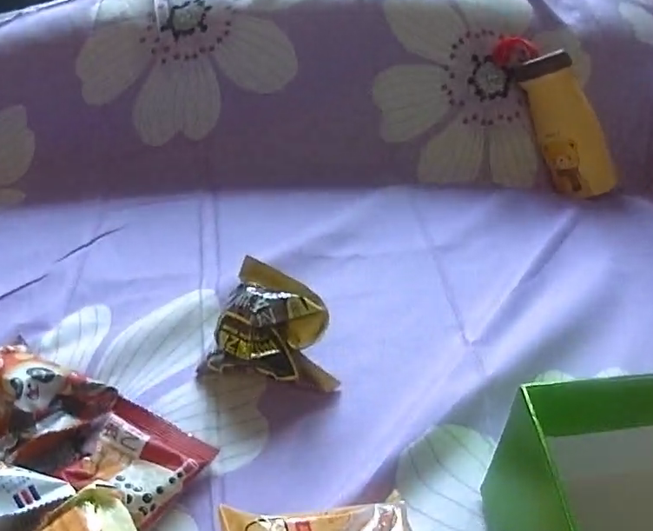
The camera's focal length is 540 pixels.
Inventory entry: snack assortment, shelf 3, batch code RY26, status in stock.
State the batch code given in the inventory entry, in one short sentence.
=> The batch code is RY26.
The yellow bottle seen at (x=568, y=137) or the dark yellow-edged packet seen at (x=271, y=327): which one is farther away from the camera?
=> the yellow bottle
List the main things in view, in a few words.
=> Snack packets, yellow bottle, open box, flowered cloth
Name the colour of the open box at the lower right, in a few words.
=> Green outside, whitish inside
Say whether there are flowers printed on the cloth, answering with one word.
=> Yes
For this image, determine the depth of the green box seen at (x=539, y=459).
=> 0.171 metres
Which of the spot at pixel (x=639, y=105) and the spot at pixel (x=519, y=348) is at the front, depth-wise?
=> the spot at pixel (x=519, y=348)
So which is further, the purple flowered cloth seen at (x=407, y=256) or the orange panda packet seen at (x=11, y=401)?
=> the purple flowered cloth
